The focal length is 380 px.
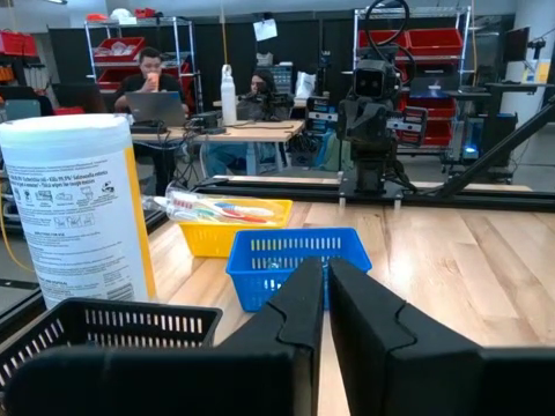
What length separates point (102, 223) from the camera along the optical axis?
34.5cm

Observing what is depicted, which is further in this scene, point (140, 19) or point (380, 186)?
point (140, 19)

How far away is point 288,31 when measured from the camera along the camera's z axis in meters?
3.264

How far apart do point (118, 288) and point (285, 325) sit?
0.347 m

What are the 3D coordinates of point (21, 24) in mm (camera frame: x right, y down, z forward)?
(-2427, -1740, 3633)

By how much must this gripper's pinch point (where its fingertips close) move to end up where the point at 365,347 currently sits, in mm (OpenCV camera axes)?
(2, 6, -40)

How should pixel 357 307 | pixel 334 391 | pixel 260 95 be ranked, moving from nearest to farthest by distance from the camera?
pixel 357 307 → pixel 334 391 → pixel 260 95

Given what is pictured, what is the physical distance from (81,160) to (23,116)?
104.12 inches

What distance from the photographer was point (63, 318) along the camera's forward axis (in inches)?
13.55

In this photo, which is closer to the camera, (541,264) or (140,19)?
(541,264)

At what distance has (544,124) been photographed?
633mm

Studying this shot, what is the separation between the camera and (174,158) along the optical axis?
8.056 ft

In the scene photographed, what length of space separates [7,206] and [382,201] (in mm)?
3021

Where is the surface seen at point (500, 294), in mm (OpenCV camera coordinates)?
(264, 102, 429)

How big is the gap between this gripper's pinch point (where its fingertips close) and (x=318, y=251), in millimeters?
385

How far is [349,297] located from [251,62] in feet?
11.811

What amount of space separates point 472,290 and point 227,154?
8.913 ft

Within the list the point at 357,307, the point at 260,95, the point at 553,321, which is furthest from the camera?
the point at 260,95

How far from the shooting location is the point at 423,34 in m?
3.033

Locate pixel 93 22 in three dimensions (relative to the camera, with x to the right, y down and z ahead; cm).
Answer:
(-172.4, -173.8, 356.3)

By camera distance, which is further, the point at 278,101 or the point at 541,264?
the point at 278,101

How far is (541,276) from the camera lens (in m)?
0.462

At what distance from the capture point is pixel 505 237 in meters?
0.575

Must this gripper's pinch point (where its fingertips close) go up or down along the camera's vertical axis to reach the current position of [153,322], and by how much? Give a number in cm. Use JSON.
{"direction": "down", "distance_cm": 8.4}

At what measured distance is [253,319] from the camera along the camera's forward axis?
0.069 meters

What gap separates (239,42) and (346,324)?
3.652 metres

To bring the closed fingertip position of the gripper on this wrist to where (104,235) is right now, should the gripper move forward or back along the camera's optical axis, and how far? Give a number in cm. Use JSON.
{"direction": "forward", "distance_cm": 24.0}
